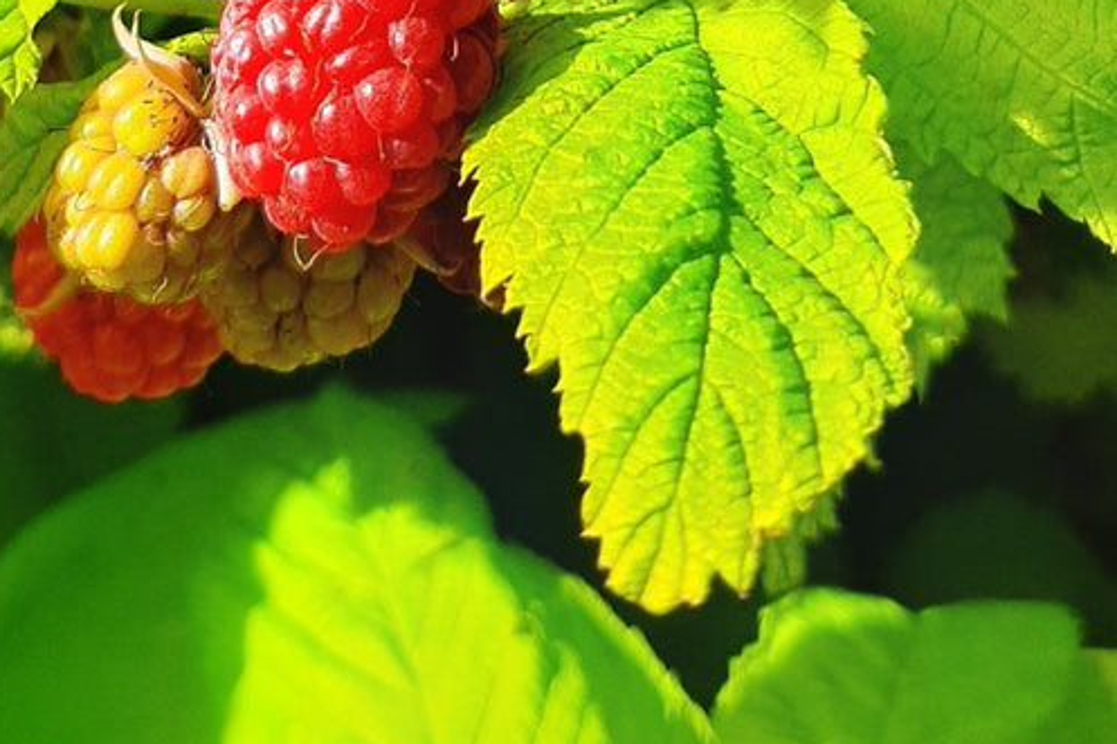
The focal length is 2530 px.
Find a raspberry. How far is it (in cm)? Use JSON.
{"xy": [347, 73], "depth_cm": 15.9}
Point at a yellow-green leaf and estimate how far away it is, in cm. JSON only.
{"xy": [700, 257], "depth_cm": 14.9}
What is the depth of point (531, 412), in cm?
25.1
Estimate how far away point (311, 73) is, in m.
0.159
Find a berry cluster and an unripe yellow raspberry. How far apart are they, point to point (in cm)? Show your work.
Berry cluster: at (342, 97), depth ≈ 15.9 cm
Unripe yellow raspberry: at (140, 185), depth ≈ 16.8 cm
Difference across the image ≈ 1.5 cm
Depth difference = 16.8 - 15.9 = 0.9 cm
Total distance = √(difference across the image² + depth difference²) = √(1.5² + 0.9²) = 1.7 cm
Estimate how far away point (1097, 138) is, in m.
0.168
